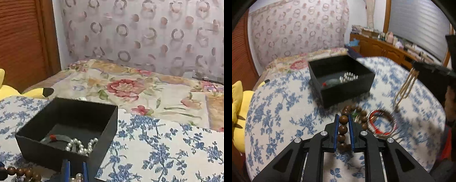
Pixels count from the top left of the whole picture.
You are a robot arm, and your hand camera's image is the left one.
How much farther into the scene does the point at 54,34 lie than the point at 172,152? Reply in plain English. 1.82 m.
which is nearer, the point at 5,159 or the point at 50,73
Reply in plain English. The point at 5,159 is closer to the camera.
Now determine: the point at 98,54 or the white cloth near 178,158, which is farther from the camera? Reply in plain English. My answer is the point at 98,54.
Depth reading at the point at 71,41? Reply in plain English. Close to 2.31 m.
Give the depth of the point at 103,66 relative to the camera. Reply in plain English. The camera is 1.48 m from the point at 103,66.
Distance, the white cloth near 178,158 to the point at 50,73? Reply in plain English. Around 1.38 m.
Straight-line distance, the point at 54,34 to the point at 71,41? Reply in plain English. Somewhere around 0.28 m.
